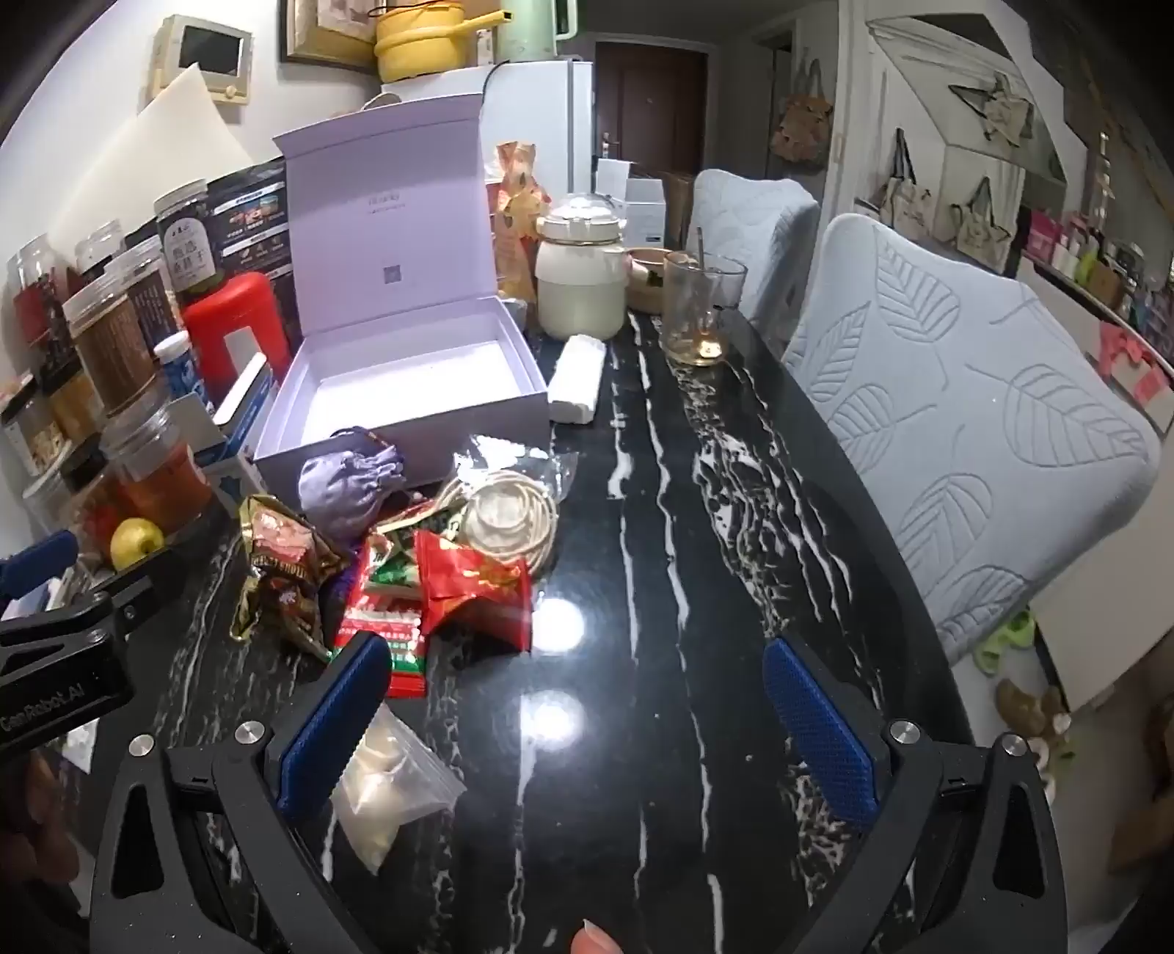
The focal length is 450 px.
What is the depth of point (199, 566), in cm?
25.8
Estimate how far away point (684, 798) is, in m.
0.175
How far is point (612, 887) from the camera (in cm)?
14.4
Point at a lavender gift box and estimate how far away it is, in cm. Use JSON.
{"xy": [468, 425], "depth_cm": 30.1}
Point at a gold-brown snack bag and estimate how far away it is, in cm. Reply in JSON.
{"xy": [282, 565], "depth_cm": 20.3}
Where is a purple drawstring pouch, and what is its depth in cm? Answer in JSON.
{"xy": [348, 481], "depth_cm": 26.0}
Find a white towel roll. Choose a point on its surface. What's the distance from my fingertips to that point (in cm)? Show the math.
Where the fingertips would meet: at (581, 625), depth ≈ 12.9 cm
White towel roll: at (579, 378), depth ≈ 38.9 cm
Ahead = object depth − fingertip depth = 38.9 − 12.9 = 26.0 cm
Right of the fingertips ≈ 0.0 cm
Down from the fingertips ≈ -14.5 cm
Distance = √(ahead² + right² + down²) = √(26.0² + 0.0² + (-14.5)²) = 29.8 cm
